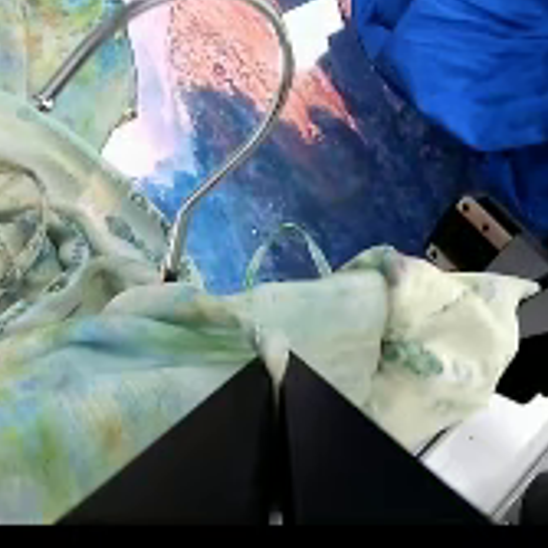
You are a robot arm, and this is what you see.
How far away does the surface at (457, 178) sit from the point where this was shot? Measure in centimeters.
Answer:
80.2 centimeters.
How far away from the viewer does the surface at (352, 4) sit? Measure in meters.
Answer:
0.816 meters.
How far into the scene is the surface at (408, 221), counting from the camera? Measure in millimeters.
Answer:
757 millimeters.
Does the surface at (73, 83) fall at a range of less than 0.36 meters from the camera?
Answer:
No.
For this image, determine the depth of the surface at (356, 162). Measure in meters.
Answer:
0.754 meters.
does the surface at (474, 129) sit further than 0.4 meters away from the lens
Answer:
Yes.
